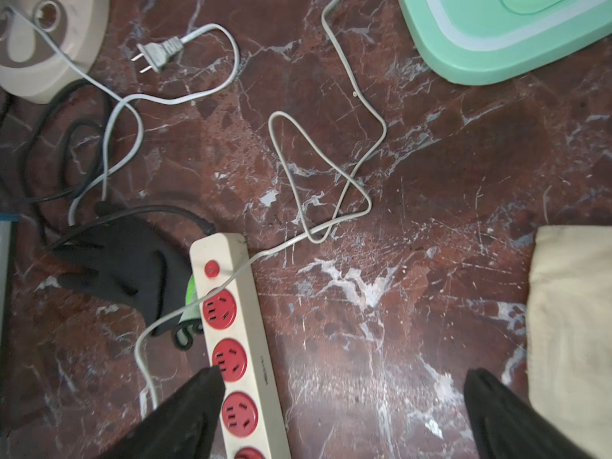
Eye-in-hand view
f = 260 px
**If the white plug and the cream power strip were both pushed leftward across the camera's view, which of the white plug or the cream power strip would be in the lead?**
The white plug

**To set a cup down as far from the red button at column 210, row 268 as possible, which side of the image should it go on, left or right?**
Right

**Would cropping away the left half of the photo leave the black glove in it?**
No

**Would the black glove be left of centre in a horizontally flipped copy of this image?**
No

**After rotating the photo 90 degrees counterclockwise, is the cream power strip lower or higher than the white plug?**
Higher

